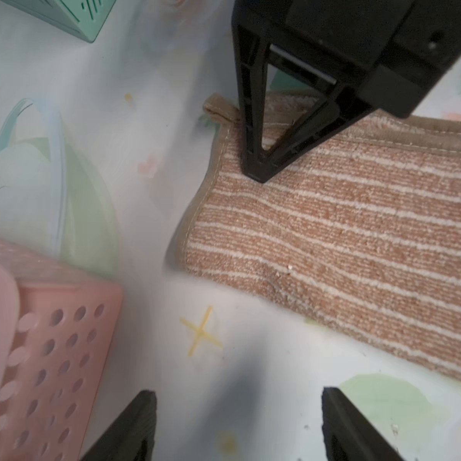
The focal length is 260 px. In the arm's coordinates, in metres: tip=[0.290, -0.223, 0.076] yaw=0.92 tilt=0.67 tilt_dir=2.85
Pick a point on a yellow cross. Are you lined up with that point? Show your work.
Yellow cross: pixel (199, 332)
Where the gripper would land if lowered vertically: (269, 346)
Error right in the image: about -0.043 m
Error up in the image: about 0.006 m
Image right, in the arm's axes = (cos(yaw), sin(yaw)) = (cos(0.92), sin(0.92)) = (0.606, 0.796)
Image up, in the arm's axes = (-sin(yaw), cos(yaw)) = (-0.796, 0.606)
Move = error right * image right + error up * image up = -0.043 * (0.606, 0.796) + 0.006 * (-0.796, 0.606) = (-0.031, -0.031) m
New position = tip + move = (0.290, -0.223) + (-0.031, -0.031) = (0.259, -0.254) m
Length of the move = sqrt((-0.031)^2 + (-0.031)^2) = 0.044 m
Lined up (within 0.02 m)? 0.044 >= 0.02, so no
